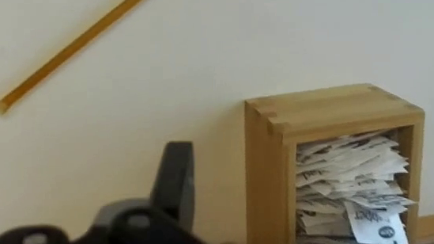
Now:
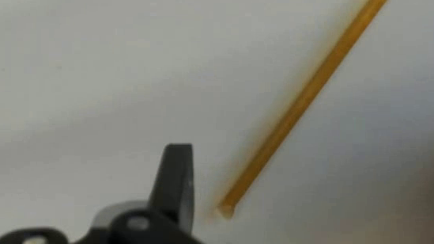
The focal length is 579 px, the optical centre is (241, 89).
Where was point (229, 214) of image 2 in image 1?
[3, 111]
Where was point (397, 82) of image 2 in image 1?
[163, 51]
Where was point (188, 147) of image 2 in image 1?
on the gripper
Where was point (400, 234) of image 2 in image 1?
[144, 182]
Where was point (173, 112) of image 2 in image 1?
out of view
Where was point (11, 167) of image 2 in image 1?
out of view
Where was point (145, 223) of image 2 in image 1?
on the gripper
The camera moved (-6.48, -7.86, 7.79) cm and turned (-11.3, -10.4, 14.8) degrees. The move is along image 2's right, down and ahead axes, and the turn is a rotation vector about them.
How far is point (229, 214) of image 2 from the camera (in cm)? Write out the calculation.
Match in image 1: (3, 111)
Lens distortion: small
Corrected for the turn = (3, 111) rotated by (11.3, 10.4, -14.8) degrees = (116, 43)
Disparity in y = 43 - 214 = -171 px
Pixels from centre = 43 - 89 = -46 px
Depth = (focal length × move down - pixels from centre × move ahead) / disparity = (579 × (-7.86) - (-46) × 7.79) / (-171) = (-4550.94 - (-358.34)) / (-171) = -4192.6 / (-171) = 24.5 cm
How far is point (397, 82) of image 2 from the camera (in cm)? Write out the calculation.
Match in image 1: (163, 51)
Lens distortion: small
Corrected for the turn = (163, 51) rotated by (11.3, 10.4, -14.8) degrees = (245, -57)
Disparity in x = 245 - 397 = -152 px
Pixels from centre = 245 - 241 = 4 px
Depth = (focal length × move right - pixels from centre × move ahead) / disparity = (579 × (-6.48) - 4 × 7.79) / (-152) = (-3751.92 - 31.16) / (-152) = -3783.08 / (-152) = 24.9 cm
